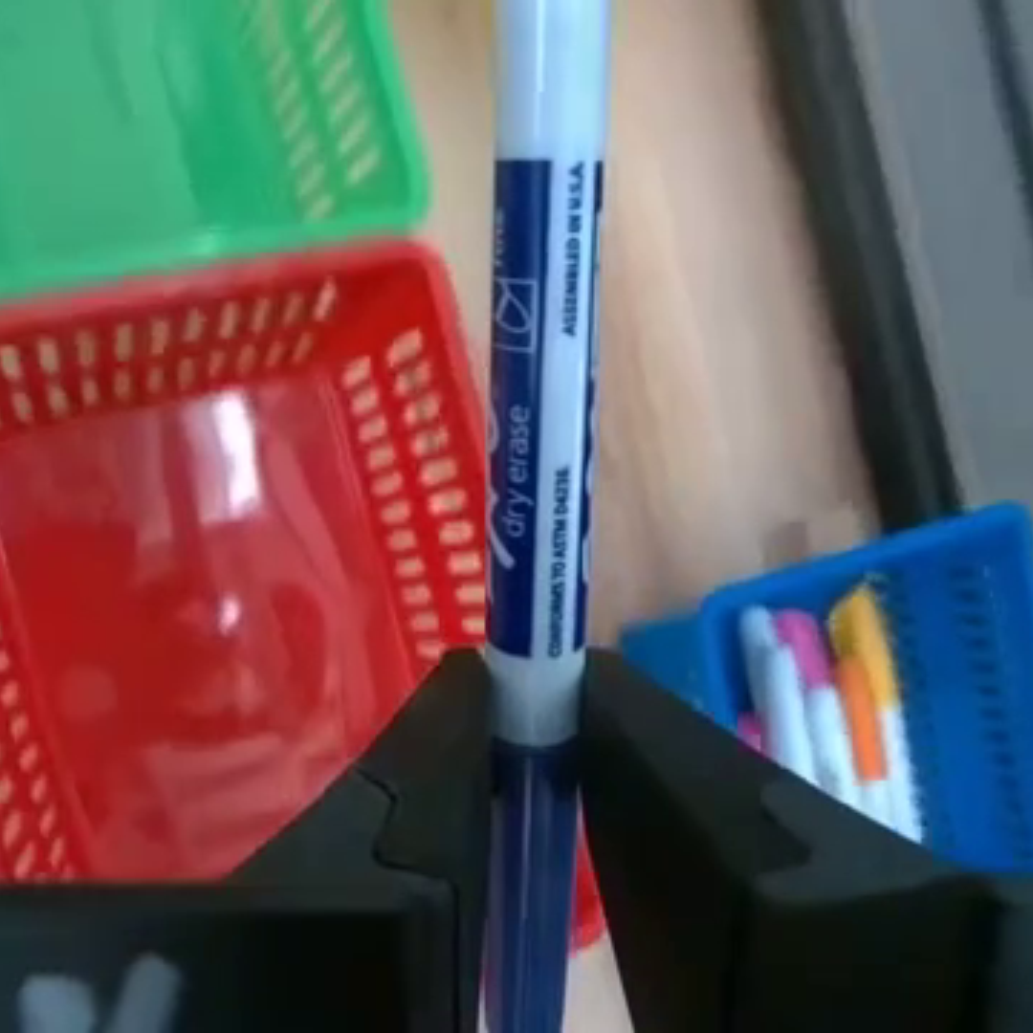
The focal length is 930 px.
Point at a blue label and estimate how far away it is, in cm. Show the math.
Position in the image: (517, 288)
Edges: (507, 649), (523, 162)
Size in the image = √((523 − 507)² + (649 − 162)²) = 487 px
Real size ≈ 4.7 cm
Depth = focal length × real size ÷ size in the image = 930 × 4.7 ÷ 487 = 9.0 cm
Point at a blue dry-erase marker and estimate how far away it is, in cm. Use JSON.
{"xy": [526, 977], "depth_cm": 10.2}
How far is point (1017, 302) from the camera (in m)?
1.576
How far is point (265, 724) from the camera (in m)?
0.229
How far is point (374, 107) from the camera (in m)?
0.191
